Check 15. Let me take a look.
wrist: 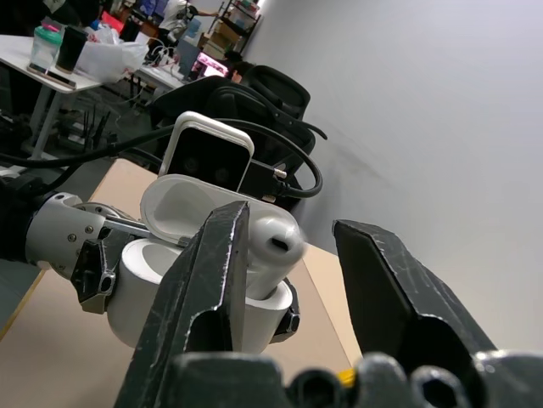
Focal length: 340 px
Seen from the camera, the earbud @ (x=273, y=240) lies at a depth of 0.136 meters.
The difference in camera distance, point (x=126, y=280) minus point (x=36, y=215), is -0.089 meters.
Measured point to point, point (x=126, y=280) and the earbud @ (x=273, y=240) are 0.066 meters apart.
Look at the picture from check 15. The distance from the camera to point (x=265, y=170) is 0.210 meters.
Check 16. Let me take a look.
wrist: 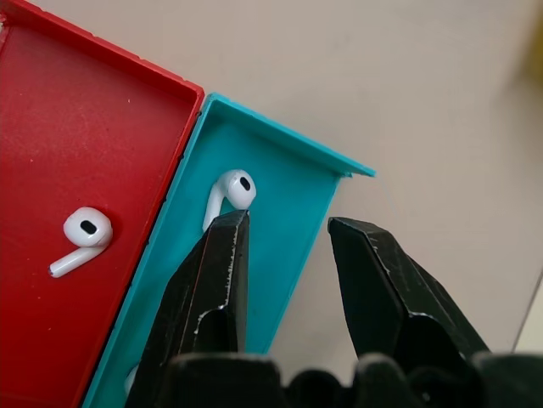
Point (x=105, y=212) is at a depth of 0.135 meters.
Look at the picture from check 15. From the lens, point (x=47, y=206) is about 0.236 meters away.
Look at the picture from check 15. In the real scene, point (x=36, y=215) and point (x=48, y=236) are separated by 0.018 meters, point to point.
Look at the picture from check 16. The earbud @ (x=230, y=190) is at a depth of 0.134 meters.
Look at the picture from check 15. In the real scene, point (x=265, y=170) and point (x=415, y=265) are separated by 0.149 meters, point to point.
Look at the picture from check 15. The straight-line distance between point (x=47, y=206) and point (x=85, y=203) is 0.024 meters.
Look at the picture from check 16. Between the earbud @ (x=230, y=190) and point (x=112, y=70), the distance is 0.066 meters.
